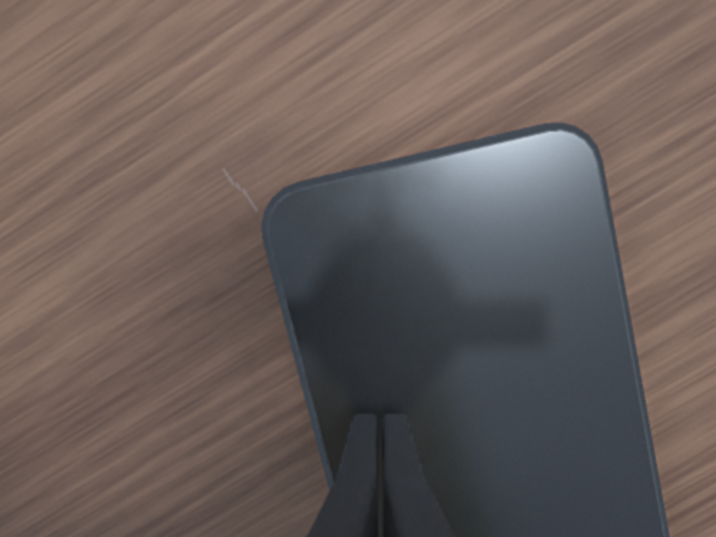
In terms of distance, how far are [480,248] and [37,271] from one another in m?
0.103

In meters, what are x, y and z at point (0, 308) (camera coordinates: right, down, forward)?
(-0.084, 0.009, 0.161)

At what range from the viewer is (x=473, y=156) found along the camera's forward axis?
14.2 cm

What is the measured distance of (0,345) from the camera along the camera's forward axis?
16.2cm

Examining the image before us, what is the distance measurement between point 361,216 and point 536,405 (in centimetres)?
5.9

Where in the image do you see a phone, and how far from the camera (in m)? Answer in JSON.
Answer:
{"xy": [486, 357], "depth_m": 0.150}

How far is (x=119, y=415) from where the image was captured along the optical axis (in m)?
0.164

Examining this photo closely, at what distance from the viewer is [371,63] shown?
148 millimetres

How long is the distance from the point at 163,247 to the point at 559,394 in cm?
9.8

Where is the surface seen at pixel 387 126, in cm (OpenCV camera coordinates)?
(0.7, -3.2, 15.0)

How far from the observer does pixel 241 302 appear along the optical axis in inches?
6.24

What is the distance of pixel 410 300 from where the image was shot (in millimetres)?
148

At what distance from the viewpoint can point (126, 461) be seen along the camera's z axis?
6.55 inches

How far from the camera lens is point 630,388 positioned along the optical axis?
5.90 inches

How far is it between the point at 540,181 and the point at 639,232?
0.029 m
